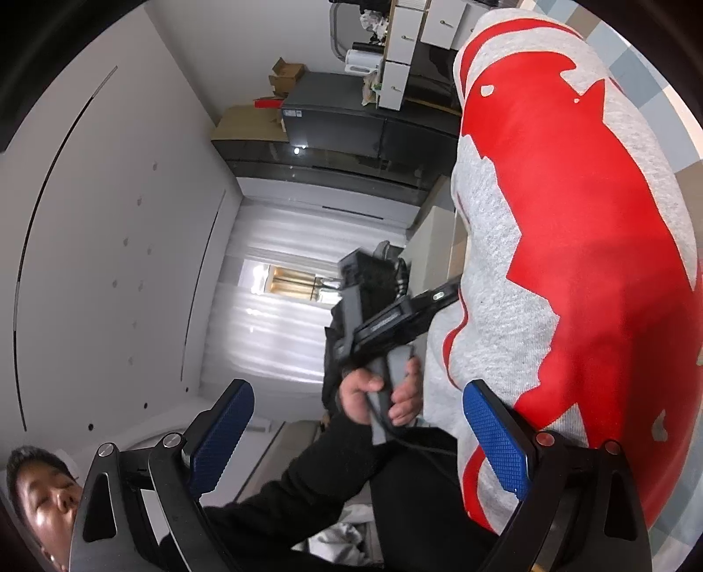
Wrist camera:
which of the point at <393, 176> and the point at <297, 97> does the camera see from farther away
the point at <393, 176>

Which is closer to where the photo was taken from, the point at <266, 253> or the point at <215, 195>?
the point at <215, 195>

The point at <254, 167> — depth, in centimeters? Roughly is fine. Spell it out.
two hundred forty-seven centimetres

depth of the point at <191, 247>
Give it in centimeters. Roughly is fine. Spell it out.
two hundred forty-two centimetres

